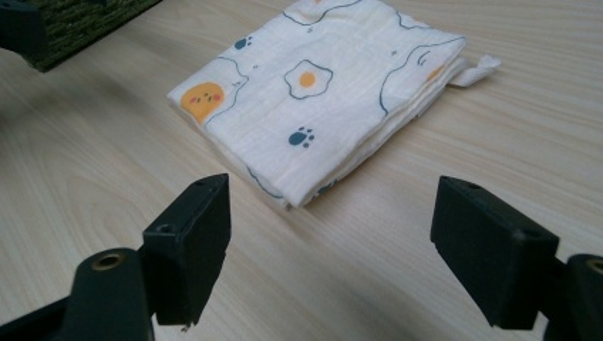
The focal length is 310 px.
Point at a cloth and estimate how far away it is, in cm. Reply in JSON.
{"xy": [320, 91], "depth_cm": 19.0}
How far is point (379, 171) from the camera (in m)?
0.168
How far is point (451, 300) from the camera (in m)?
0.127
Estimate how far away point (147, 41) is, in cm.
29.4
